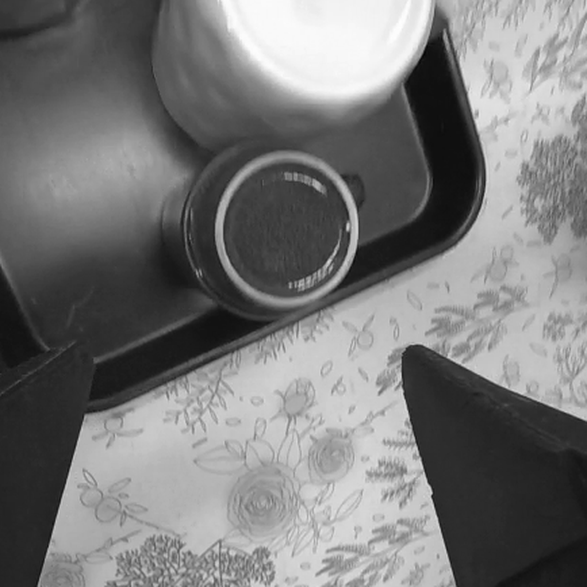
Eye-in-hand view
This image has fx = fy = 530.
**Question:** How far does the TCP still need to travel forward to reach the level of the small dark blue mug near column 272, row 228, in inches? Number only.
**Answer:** 1.8

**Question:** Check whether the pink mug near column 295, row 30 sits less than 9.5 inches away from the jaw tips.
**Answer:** yes

